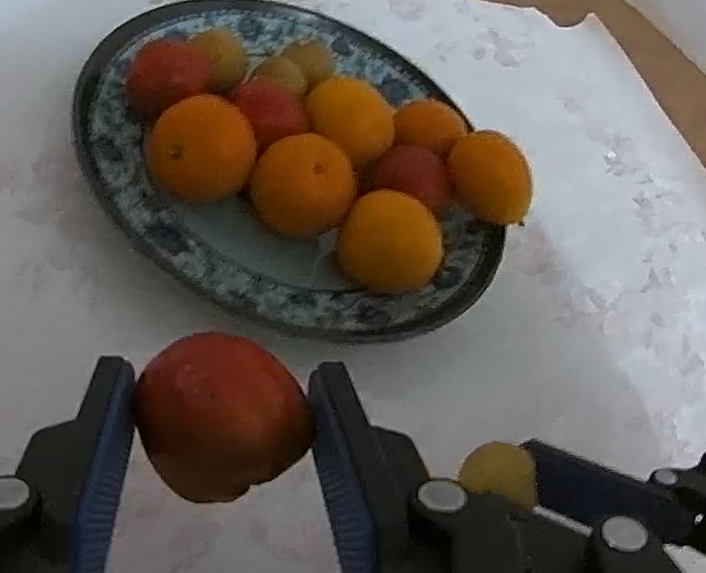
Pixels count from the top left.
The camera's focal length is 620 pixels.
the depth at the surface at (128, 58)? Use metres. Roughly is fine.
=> 0.22
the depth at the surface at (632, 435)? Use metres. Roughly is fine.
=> 0.25
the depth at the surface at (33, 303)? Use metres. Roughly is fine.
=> 0.17
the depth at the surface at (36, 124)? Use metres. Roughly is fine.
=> 0.20
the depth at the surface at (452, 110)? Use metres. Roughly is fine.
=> 0.25
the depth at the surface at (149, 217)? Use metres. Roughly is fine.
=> 0.19
